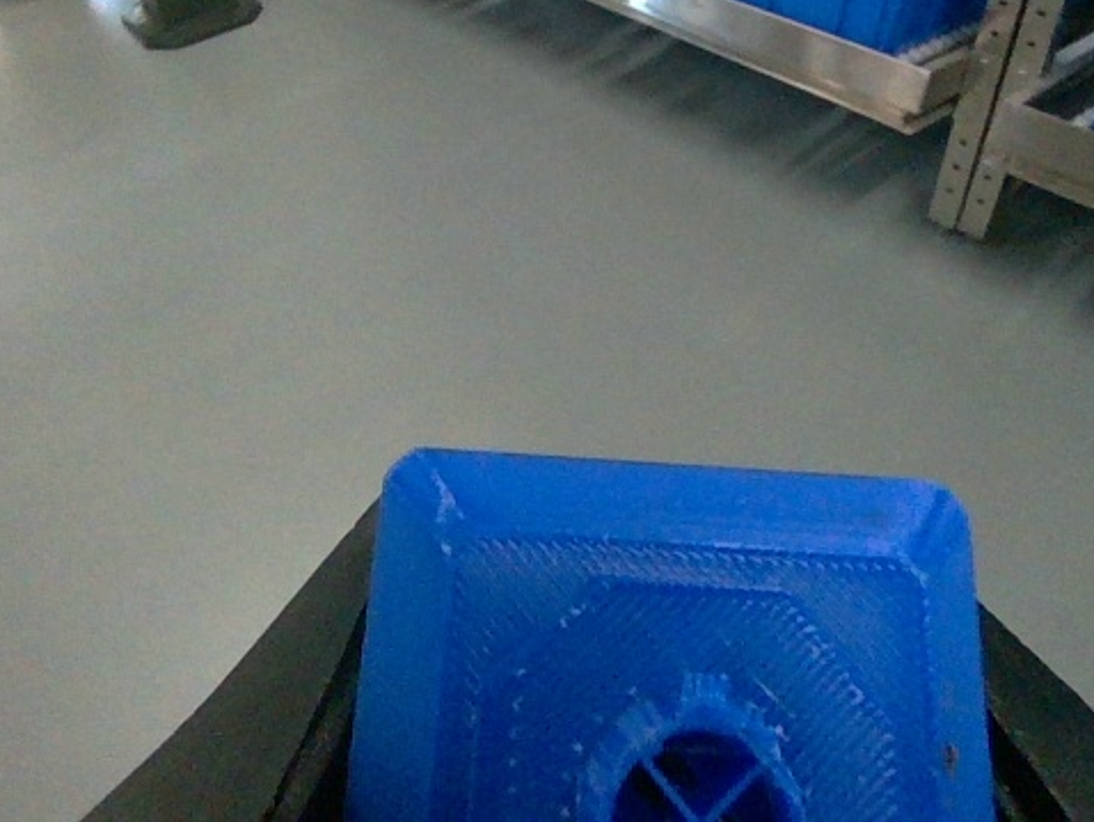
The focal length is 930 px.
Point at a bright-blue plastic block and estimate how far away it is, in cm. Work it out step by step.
Pixel: (662, 630)
Edge pixels: (365, 635), (980, 635)
Apparent span = 980 - 365 = 615 px
Actual span ≈ 4.5 cm
Depth = focal length * actual span / apparent span = 930 * 4.5 / 615 = 6.8 cm
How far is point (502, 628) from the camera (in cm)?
6.3
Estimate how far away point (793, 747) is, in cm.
6.1
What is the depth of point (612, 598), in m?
0.06
